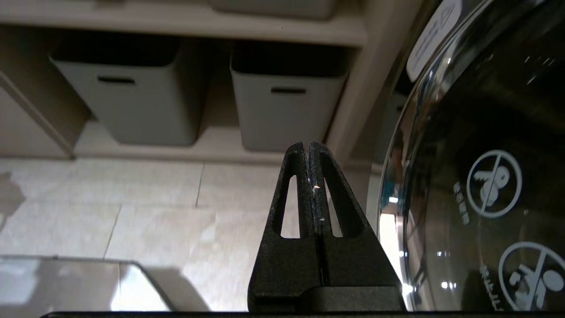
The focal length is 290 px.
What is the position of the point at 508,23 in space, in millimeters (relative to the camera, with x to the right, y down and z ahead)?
(167, -100, 210)

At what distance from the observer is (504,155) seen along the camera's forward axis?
0.216 metres

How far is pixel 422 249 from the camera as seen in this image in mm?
312

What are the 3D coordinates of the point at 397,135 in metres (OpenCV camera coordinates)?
(0.136, -0.028, 0.341)

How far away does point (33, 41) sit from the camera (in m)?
0.654

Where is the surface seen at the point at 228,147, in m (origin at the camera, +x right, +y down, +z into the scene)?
(-0.162, -0.036, 0.859)

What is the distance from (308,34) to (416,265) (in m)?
0.404

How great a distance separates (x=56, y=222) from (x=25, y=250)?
0.085 m

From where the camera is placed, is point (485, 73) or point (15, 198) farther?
point (15, 198)

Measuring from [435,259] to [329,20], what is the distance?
0.432 metres

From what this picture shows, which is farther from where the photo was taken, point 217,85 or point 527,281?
point 217,85

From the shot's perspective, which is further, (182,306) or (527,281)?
(182,306)

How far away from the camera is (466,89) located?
0.247 m

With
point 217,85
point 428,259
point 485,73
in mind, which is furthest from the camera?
point 217,85

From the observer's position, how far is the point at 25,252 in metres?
0.704

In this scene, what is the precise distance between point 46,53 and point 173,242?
0.554 metres

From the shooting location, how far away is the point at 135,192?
80.8cm

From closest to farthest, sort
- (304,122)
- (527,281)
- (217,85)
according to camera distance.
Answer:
(527,281) → (304,122) → (217,85)

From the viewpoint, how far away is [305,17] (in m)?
0.514

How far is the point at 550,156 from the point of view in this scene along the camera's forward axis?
184 mm

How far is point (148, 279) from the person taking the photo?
17.90 inches

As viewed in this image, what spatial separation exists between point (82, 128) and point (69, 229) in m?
0.297

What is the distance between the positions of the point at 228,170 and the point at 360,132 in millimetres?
419
